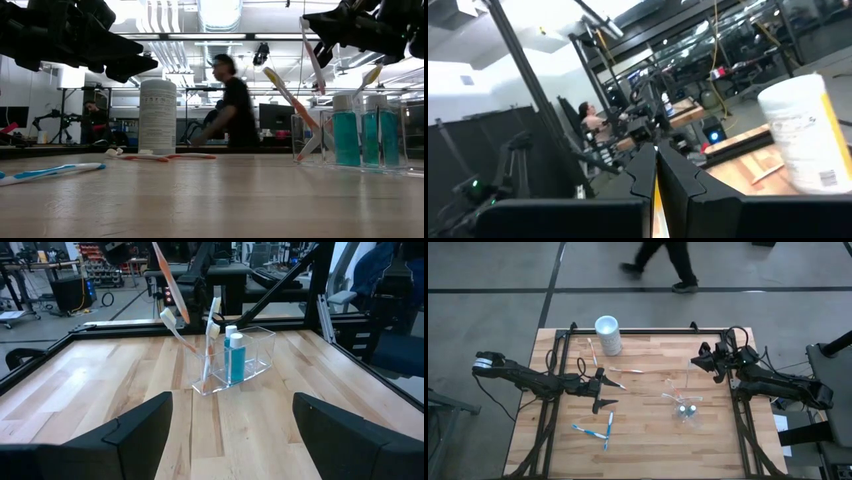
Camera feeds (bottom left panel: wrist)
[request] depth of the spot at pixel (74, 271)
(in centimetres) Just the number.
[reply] 424.0
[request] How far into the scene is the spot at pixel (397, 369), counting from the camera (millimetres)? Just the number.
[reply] 945
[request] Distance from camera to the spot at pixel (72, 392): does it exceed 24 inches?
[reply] No
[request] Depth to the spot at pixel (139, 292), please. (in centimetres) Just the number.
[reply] 494.9
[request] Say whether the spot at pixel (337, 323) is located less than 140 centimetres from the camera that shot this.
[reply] Yes
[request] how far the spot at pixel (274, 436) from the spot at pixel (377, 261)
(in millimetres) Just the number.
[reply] 1514
